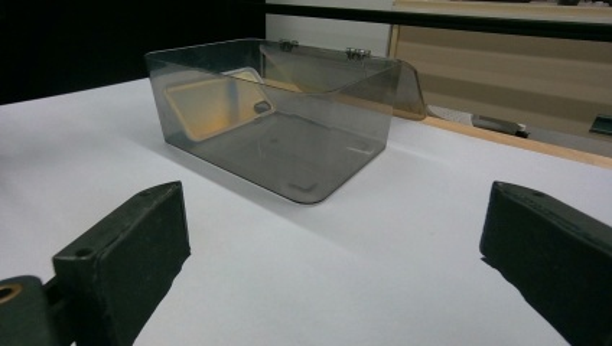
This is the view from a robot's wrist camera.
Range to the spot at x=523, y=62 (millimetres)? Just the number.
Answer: 1171
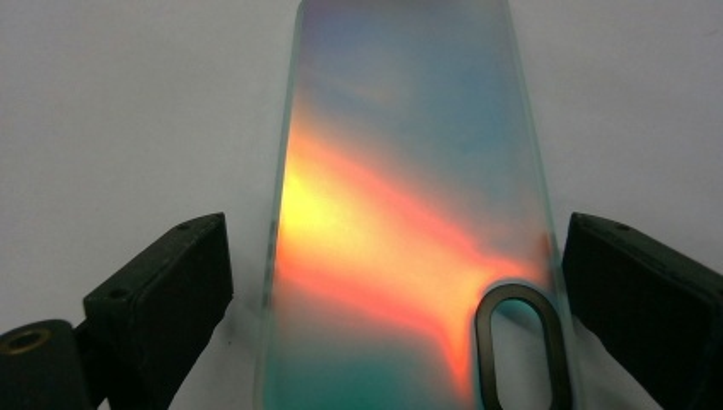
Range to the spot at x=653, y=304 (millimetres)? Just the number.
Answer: 64
